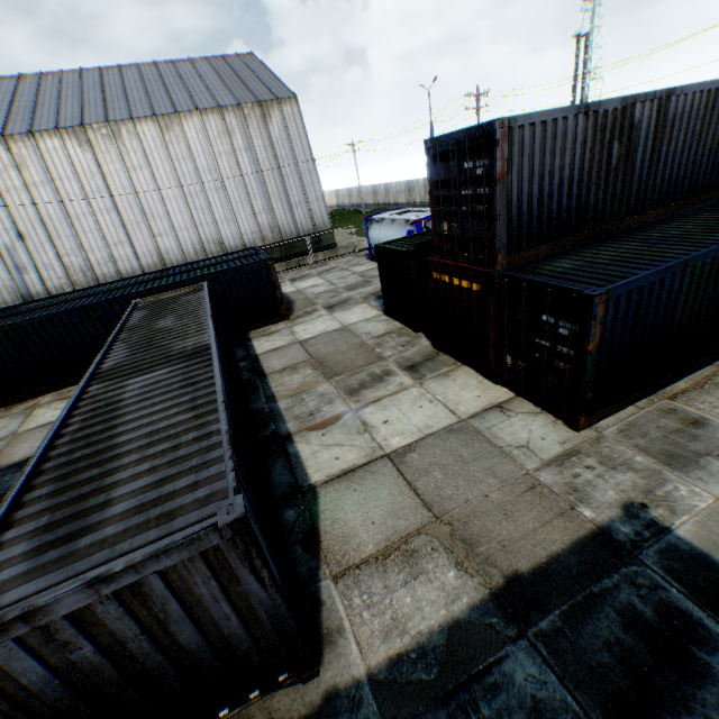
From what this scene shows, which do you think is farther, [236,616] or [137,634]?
[236,616]

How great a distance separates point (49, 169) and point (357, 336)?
957 inches

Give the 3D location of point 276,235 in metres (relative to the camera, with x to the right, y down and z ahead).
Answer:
(-6.45, -9.70, 28.09)

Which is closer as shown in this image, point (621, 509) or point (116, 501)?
point (116, 501)

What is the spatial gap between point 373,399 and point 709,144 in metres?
11.4

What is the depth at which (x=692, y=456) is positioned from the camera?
6.48m

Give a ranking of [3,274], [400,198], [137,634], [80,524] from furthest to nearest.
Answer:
[400,198] → [3,274] → [80,524] → [137,634]

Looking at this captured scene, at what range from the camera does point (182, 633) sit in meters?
3.52

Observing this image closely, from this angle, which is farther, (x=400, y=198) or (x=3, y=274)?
(x=400, y=198)

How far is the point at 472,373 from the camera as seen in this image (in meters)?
10.2

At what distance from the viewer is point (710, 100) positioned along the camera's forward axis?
910 centimetres

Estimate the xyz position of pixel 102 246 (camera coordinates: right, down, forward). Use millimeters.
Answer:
(-17450, -7675, 24438)

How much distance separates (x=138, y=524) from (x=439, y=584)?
4180mm

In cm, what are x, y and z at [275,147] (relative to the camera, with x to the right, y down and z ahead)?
(-631, -1597, 2711)

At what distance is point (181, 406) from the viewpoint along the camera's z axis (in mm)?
5543

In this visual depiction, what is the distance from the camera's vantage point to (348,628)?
5035mm

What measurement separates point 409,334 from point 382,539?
8365mm

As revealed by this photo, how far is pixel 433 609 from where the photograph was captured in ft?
16.6

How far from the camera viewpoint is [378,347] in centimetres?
1281

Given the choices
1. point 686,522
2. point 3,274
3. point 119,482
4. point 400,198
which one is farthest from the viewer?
point 400,198

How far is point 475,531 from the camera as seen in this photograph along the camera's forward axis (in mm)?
5965

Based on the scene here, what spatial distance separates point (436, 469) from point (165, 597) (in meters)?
5.24

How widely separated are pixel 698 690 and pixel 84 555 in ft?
21.3
